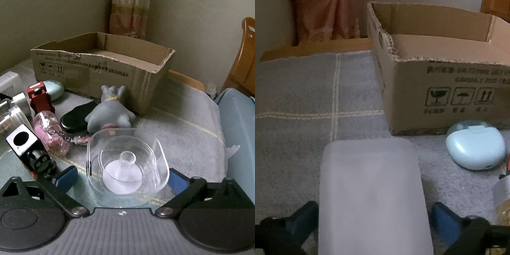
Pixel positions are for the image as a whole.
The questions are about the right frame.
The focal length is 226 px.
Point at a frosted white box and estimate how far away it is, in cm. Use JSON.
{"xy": [372, 202], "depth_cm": 12.0}
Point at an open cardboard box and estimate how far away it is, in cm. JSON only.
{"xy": [469, 91], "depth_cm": 17.5}
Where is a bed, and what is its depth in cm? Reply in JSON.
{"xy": [287, 130], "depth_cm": 20.7}
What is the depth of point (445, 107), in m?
0.19
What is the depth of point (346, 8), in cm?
70.8
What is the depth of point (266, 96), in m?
0.24
